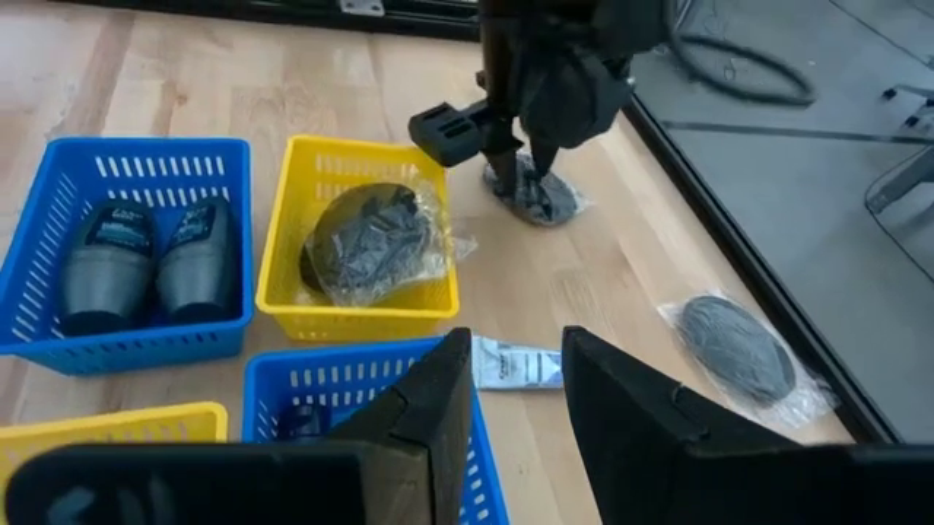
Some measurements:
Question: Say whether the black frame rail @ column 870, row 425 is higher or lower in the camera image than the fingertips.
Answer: lower

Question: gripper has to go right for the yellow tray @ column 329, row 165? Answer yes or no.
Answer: no

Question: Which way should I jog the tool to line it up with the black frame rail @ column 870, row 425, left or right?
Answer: right

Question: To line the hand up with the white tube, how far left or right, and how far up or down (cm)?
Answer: right by 1.9 centimeters, down by 11.8 centimeters

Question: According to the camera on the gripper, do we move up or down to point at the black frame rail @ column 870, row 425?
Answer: down

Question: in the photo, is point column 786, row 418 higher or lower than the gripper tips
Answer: lower

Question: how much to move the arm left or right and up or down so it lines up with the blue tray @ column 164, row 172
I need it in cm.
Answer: left by 22.0 centimeters, up by 0.2 centimeters

